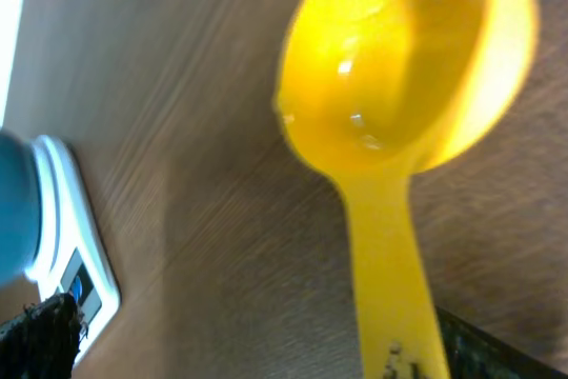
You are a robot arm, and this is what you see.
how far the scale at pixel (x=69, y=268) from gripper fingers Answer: Around 26.0 centimeters to the scale at pixel (x=69, y=268).
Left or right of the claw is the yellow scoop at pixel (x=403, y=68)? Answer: The answer is right.
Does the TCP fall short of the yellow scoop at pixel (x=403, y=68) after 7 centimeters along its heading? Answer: No
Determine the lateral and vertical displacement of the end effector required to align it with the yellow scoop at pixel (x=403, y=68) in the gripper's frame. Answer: The gripper should go 4.9 centimeters to the right and 6.1 centimeters up.
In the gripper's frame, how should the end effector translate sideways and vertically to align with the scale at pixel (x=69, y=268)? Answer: The alignment correction needed for the scale at pixel (x=69, y=268) in the gripper's frame is 15.6 centimeters to the left and 11.8 centimeters down.
